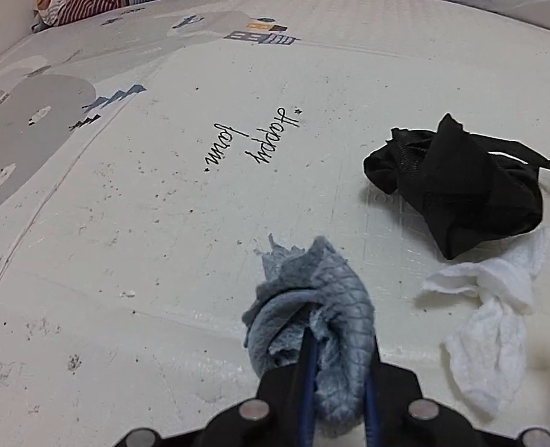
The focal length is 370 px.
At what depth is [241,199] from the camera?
275mm

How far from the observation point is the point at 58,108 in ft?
1.426

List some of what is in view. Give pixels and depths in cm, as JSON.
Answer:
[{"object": "mat", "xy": [156, 218], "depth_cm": 26.5}]

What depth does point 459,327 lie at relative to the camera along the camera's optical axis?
7.21 inches

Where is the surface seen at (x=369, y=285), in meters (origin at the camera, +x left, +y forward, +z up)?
(-0.058, 0.222, -0.038)

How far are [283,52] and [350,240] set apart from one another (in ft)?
0.980

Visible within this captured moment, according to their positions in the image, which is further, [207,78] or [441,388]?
[207,78]

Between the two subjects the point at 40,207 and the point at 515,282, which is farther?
the point at 40,207

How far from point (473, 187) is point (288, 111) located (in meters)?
0.208

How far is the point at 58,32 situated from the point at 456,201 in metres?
1.095

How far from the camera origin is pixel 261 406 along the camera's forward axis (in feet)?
0.253

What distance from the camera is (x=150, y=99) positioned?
1.190 feet

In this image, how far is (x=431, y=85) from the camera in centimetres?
37.7

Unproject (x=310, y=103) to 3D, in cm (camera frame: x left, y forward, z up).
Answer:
(-3.3, 35.6, 12.1)

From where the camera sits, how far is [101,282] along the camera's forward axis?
0.229 metres

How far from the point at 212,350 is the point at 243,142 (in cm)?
18.5

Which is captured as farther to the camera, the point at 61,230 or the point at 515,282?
the point at 61,230

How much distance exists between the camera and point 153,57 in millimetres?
450
